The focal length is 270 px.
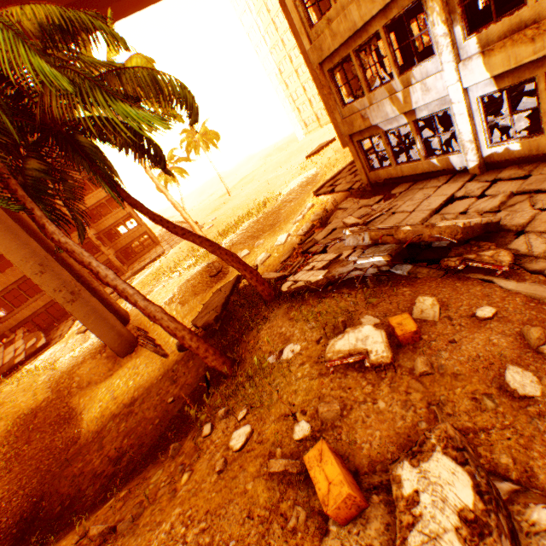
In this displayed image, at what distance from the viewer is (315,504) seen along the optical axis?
3330 millimetres

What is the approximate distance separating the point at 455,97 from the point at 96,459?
1657 centimetres

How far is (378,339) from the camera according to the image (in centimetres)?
482

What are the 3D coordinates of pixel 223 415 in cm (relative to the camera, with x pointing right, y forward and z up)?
(-102, 559, -291)

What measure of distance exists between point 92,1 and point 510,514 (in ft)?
92.9

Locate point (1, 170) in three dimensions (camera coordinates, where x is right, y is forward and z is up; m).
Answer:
(-6.26, 6.29, 2.37)

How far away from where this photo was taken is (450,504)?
2.48m

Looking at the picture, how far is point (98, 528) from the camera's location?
15.0 ft

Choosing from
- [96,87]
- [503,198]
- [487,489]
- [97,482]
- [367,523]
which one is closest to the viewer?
[487,489]

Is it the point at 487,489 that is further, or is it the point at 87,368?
the point at 87,368

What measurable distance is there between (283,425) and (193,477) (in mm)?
1785

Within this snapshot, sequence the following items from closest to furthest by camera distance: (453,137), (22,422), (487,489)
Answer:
1. (487,489)
2. (453,137)
3. (22,422)

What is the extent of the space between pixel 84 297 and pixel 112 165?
340 inches

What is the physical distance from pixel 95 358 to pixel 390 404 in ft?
60.9

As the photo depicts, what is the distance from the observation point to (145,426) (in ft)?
30.8

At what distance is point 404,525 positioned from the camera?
2.56 meters

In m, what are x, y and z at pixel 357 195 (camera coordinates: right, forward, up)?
(4.29, 13.80, 3.90)

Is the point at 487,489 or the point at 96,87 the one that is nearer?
the point at 487,489

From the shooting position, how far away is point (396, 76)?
917 cm

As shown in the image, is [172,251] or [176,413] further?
[172,251]

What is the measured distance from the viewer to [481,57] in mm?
7102

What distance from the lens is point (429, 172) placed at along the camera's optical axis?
34.8ft

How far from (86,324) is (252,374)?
44.8 ft
